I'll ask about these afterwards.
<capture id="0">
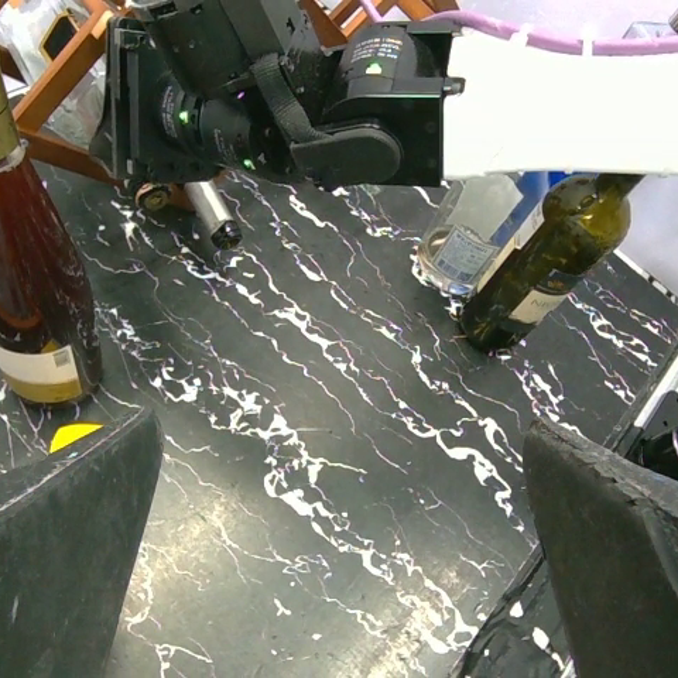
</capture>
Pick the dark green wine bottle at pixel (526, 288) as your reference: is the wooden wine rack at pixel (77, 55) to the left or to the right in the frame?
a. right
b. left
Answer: b. left
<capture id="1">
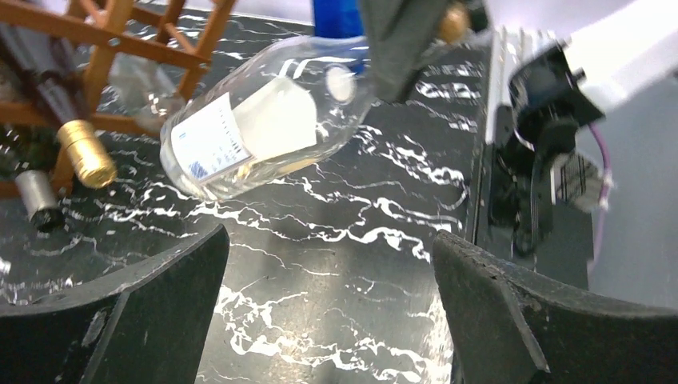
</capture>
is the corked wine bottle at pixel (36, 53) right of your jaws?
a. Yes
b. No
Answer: b. No
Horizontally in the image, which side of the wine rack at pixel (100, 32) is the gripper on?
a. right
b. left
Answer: a. right
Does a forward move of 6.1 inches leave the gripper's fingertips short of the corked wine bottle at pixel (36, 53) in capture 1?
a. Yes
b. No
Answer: a. Yes
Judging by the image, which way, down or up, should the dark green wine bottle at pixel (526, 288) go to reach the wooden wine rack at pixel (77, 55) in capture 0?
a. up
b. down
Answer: a. up
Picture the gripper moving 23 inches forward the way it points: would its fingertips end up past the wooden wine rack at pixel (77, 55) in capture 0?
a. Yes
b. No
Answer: a. Yes
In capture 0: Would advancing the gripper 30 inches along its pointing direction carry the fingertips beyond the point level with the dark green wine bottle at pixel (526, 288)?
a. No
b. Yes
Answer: b. Yes
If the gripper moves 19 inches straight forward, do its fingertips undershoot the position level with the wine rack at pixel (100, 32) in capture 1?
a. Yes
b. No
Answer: b. No
